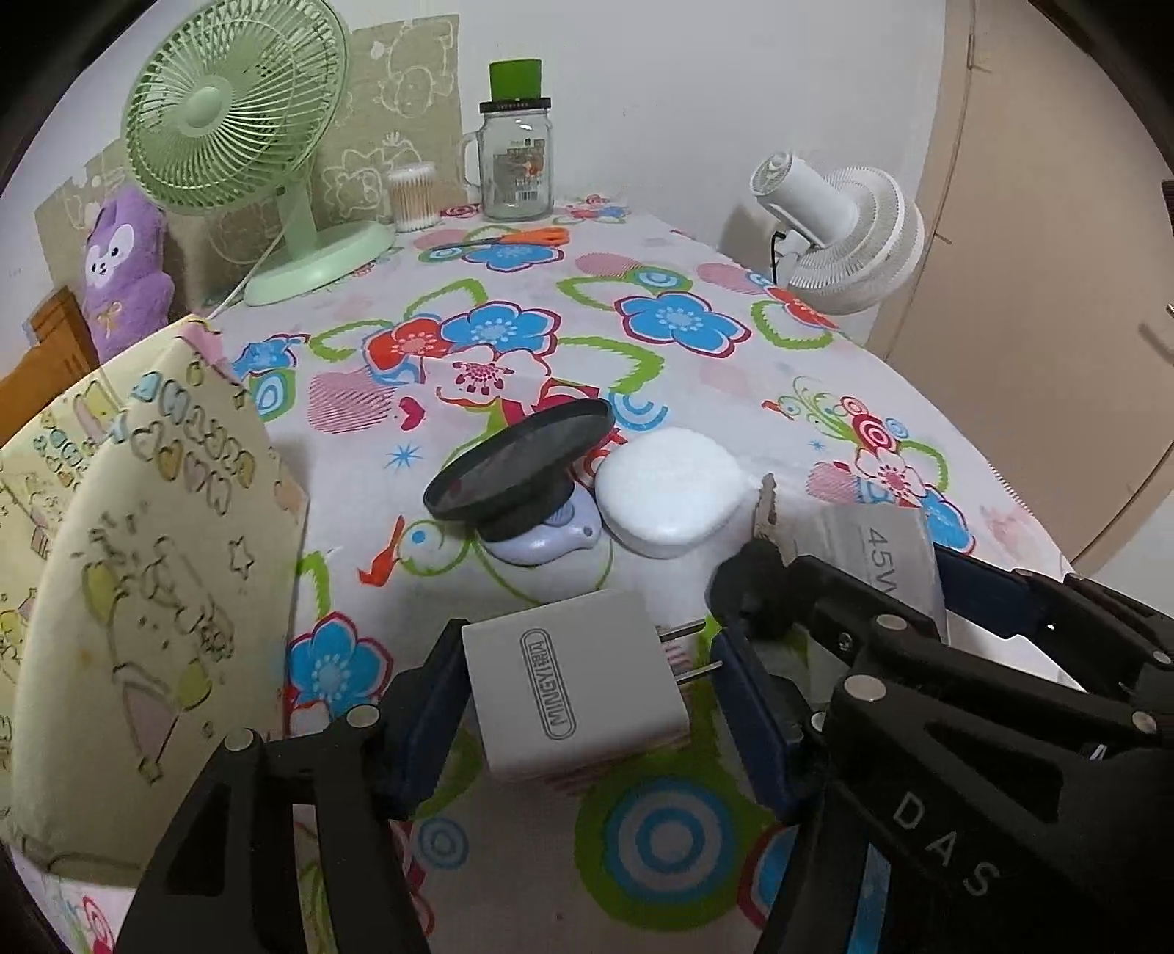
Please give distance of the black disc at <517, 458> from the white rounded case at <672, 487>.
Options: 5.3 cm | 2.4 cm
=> 5.3 cm
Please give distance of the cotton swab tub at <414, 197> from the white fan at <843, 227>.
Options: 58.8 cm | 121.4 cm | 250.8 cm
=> 58.8 cm
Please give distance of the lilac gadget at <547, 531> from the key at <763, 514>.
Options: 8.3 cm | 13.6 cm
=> 8.3 cm
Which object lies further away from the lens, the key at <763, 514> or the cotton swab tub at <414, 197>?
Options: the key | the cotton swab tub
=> the cotton swab tub
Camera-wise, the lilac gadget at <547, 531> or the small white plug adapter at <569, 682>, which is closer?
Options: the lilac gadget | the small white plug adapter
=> the small white plug adapter
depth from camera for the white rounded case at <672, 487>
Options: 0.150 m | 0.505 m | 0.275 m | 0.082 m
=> 0.150 m
